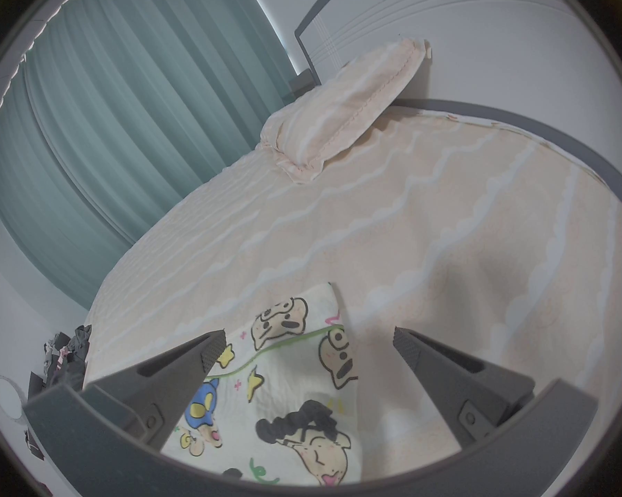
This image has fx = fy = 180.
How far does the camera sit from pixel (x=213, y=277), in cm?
approx. 22.3 cm

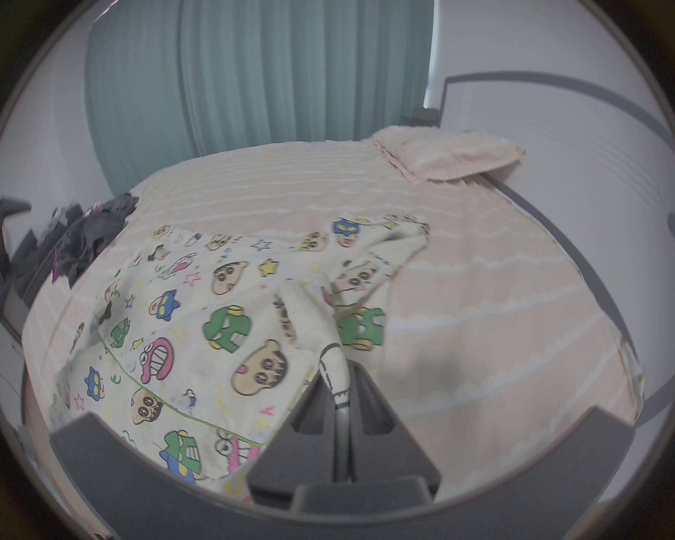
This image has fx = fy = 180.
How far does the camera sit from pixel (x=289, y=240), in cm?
approx. 24.9 cm

